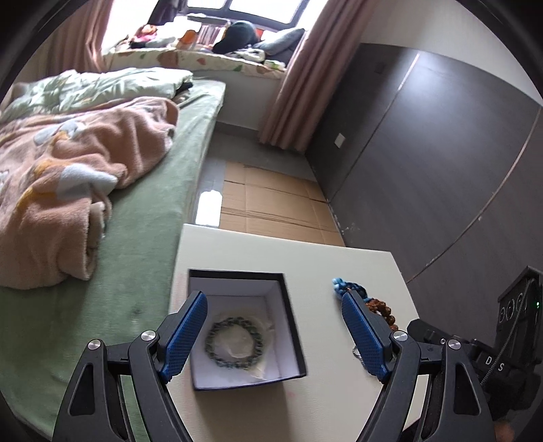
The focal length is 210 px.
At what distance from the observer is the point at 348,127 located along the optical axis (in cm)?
119.9

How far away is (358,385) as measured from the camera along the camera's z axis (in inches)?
8.60

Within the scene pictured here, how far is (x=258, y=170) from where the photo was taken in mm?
1357

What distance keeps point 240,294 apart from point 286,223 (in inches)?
34.02

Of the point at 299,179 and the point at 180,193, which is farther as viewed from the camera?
the point at 299,179

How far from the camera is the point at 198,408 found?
0.15 m

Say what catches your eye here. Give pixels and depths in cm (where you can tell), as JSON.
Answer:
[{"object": "brown bead bracelet", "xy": [384, 311]}, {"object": "dark wardrobe wall", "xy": [441, 153], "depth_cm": 58.6}, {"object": "pink blanket", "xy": [68, 177]}, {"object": "white table", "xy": [272, 255], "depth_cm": 32.3}, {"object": "black box", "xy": [244, 326], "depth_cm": 22.6}, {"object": "green bead bracelet", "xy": [234, 342]}]

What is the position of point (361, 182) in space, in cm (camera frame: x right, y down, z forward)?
(49.1, -29.8, 106.2)

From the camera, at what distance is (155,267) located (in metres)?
0.24

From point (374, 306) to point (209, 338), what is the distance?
0.796 feet

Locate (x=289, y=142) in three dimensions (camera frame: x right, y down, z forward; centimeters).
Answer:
(13.3, -76.9, 158.7)

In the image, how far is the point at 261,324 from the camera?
23.0cm

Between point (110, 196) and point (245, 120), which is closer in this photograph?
point (110, 196)

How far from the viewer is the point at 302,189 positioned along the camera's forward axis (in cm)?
137.8

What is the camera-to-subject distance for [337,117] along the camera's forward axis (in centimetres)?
132.8

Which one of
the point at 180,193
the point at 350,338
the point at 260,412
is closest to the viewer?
the point at 260,412

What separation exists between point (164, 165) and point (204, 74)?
1.34 m

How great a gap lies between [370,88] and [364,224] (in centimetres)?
88.1
